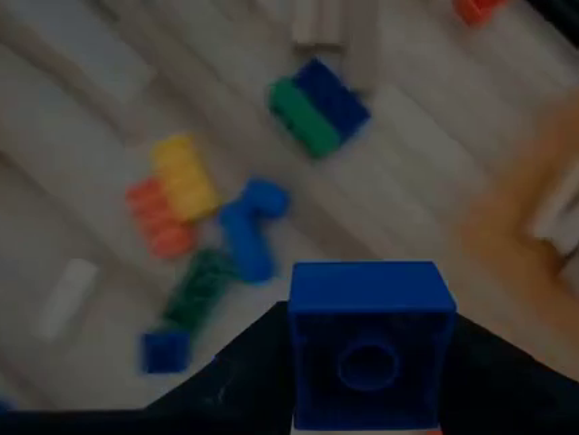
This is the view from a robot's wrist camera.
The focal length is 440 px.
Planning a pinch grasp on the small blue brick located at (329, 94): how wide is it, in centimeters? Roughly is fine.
3 centimeters

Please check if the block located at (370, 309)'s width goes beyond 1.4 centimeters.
yes

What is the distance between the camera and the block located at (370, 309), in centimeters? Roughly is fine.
8 centimeters

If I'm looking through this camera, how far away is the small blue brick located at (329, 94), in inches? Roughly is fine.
13 inches

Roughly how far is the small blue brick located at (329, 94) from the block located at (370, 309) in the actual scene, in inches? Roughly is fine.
11 inches

